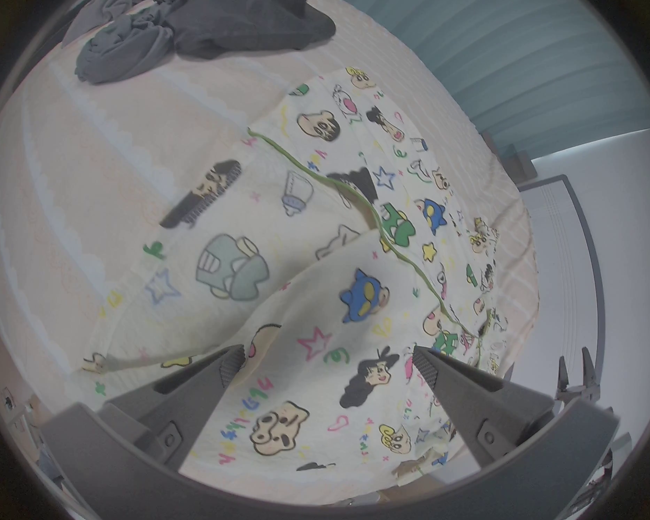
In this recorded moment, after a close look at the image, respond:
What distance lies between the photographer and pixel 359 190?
151 millimetres

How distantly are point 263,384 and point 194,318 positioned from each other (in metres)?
0.06

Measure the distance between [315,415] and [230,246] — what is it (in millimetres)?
142

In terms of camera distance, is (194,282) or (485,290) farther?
(485,290)

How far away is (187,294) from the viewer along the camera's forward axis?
93 mm

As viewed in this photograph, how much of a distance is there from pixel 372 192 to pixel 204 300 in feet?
0.52

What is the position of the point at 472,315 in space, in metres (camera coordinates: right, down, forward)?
(0.234, 0.089, 0.227)

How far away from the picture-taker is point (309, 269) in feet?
0.40

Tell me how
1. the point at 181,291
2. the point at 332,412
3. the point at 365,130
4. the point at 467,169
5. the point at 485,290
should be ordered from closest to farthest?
the point at 181,291 → the point at 332,412 → the point at 365,130 → the point at 485,290 → the point at 467,169

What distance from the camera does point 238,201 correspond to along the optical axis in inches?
4.44

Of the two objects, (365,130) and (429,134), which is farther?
(429,134)

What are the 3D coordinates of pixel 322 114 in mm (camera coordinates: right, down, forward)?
(-4, -149, 153)

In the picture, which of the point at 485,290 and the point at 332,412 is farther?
the point at 485,290

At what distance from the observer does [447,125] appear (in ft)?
1.21

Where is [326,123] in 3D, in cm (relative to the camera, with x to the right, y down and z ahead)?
(0.1, -13.6, 15.4)

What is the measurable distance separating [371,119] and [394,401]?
33.1 cm

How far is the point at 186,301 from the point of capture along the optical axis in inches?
3.61

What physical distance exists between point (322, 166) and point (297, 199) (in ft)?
0.14

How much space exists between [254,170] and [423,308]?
0.21 metres

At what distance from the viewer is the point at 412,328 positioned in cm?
17.1

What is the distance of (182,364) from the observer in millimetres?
81

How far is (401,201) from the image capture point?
186mm

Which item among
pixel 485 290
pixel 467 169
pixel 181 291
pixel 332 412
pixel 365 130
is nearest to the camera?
pixel 181 291
